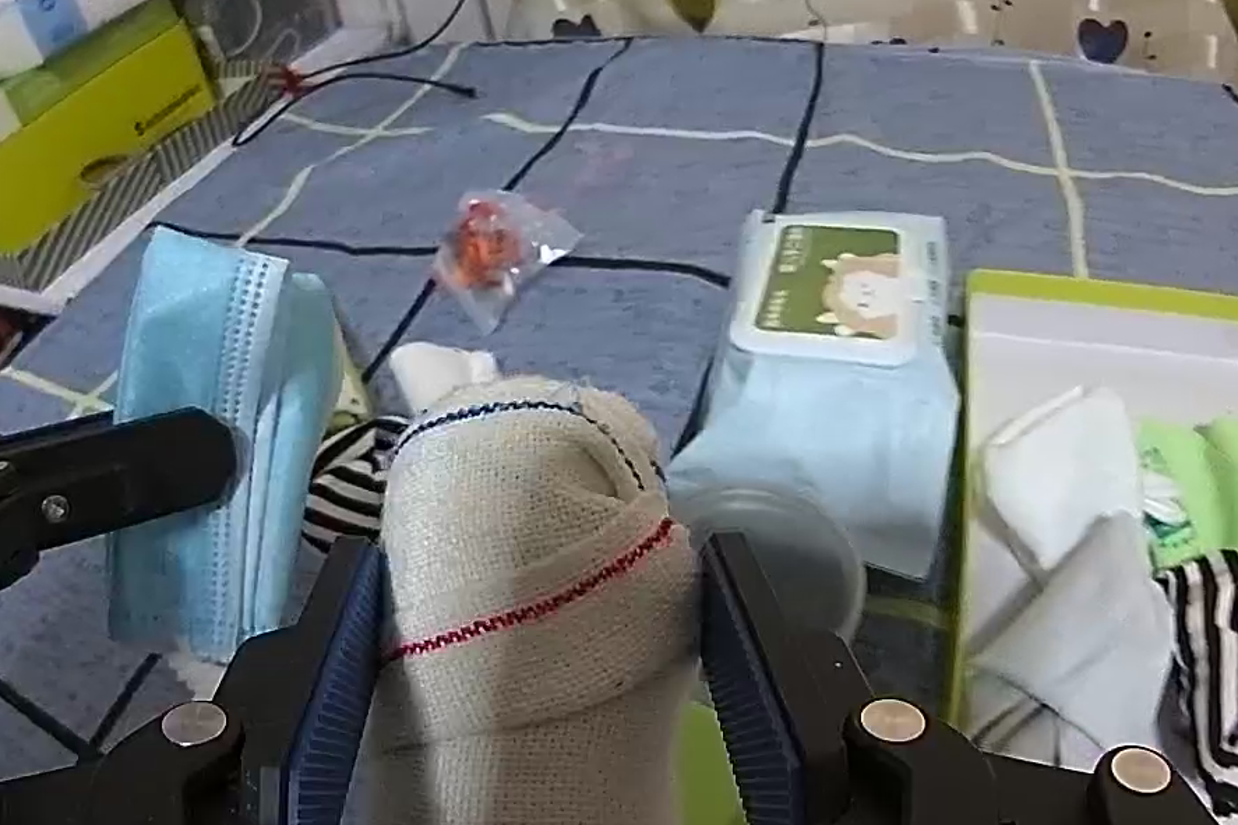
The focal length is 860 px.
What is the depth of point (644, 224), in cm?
46.2
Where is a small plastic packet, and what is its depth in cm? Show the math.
Pixel: (501, 239)
Edge pixels: (451, 291), (535, 204)
Apparent size = √((535 − 451)² + (291 − 204)²) = 121 px
Real size ≈ 6.4 cm
Depth = focal length × real size / apparent size = 860 × 6.4 / 121 = 45.5 cm
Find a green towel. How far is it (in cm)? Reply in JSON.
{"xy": [1214, 485], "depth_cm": 24.2}
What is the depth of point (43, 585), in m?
0.341
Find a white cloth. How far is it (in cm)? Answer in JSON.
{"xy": [539, 649], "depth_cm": 10.0}
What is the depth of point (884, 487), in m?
0.247
